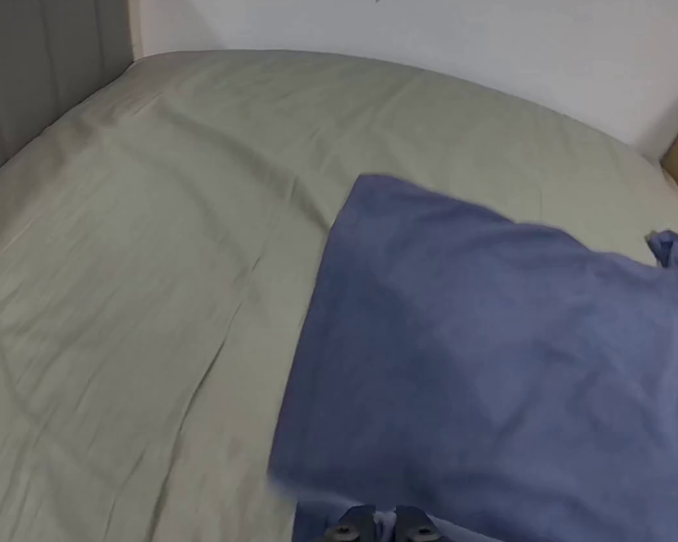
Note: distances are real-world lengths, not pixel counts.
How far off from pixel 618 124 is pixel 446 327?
0.982 m

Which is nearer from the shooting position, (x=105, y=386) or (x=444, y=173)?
(x=105, y=386)

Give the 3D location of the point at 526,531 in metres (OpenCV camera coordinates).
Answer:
(0.121, 0.167, 0.175)

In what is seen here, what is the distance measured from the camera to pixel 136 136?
0.470 metres

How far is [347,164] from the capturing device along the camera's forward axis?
17.08 inches

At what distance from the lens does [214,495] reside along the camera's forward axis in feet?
0.606

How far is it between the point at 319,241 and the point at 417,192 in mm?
141

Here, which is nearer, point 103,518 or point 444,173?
point 103,518

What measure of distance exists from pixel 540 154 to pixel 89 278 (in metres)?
0.660

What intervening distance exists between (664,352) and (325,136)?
1.617 ft

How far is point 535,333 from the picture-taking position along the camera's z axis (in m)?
0.289

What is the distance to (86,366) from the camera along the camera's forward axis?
23.4cm

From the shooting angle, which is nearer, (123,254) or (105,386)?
(105,386)

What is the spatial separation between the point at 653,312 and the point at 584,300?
0.124m

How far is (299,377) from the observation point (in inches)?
9.58

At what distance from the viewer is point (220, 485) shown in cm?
18.9

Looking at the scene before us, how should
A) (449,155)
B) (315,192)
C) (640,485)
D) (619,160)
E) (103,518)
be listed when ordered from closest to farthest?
(103,518) < (640,485) < (315,192) < (449,155) < (619,160)

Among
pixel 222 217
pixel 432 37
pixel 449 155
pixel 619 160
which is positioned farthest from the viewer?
pixel 432 37

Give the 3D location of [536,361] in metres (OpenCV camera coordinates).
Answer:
(0.163, 0.071, 0.268)

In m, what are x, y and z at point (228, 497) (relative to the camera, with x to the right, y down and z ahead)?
(-0.071, 0.130, 0.185)

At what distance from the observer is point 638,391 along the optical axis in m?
0.257

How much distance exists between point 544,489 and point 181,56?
1.076m

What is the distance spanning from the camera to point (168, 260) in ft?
1.012
